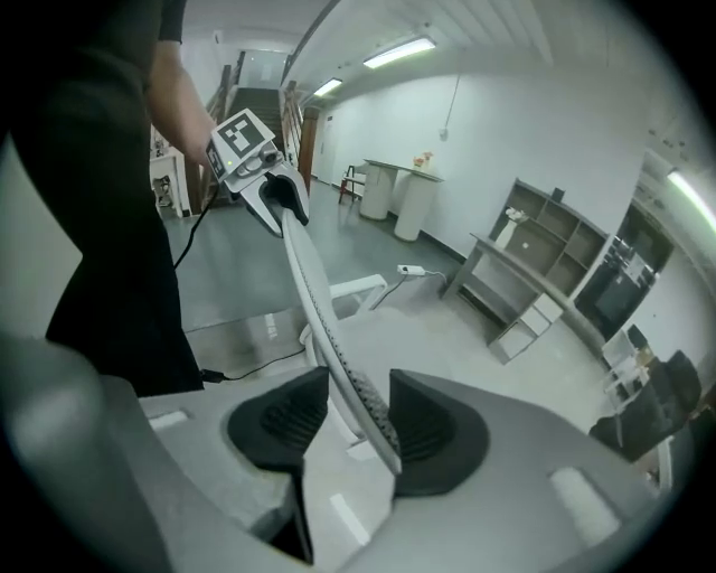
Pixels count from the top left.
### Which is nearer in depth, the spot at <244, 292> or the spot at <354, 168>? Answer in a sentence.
Of the spot at <354, 168> and the spot at <244, 292>, the one nearer the lens is the spot at <244, 292>.

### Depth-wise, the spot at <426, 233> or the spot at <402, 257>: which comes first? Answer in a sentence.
For the spot at <426, 233> versus the spot at <402, 257>, closer to the camera is the spot at <402, 257>.

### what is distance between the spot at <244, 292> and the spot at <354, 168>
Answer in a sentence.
The segment joining the spot at <244, 292> and the spot at <354, 168> has a length of 2.71 m.

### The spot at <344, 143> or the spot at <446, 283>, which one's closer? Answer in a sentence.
Checking the spot at <446, 283> against the spot at <344, 143>, the one with less depth is the spot at <446, 283>.

